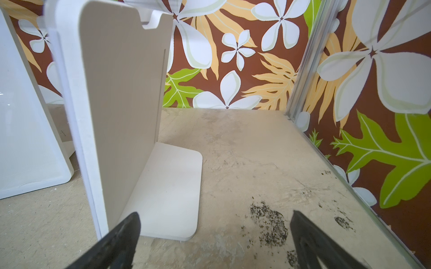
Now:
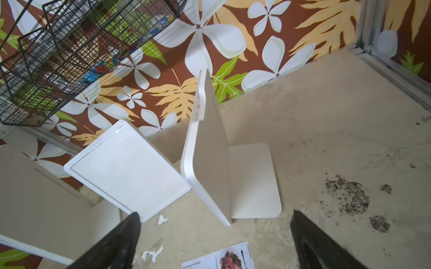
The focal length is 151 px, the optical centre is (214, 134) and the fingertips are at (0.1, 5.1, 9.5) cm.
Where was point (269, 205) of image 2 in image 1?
[181, 220]
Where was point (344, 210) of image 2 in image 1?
[264, 241]
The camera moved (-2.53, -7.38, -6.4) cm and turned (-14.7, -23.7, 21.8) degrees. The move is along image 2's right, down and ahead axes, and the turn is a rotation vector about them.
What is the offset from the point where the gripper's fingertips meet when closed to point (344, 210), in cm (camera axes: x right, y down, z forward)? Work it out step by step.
Same point in image 1: (264, 241)
Lens distortion: small
With the camera's turn undone = (264, 241) rotated by (14.7, 23.7, -21.8) degrees = (374, 172)
Disparity in y = 172 - 210 = -38 px
Pixels from centre = 172 - 134 = 38 px
Depth = (focal length * move down - pixels from centre * move ahead) / disparity = (151 * (-7.38) - 38 * (-6.4)) / (-38) = (-1114.38 - (-243.2)) / (-38) = -871.18 / (-38) = 22.9 cm
Right of the camera ≈ 19.8 cm
Down from the camera ≈ 10.8 cm
From the fingertips = (right, down, depth) - fingertips = (19.8, 10.8, 22.9) - (0.1, 5.1, 9.5) = (19.7, 5.7, 13.4) cm
Would the fingertips close on that exact spot? no
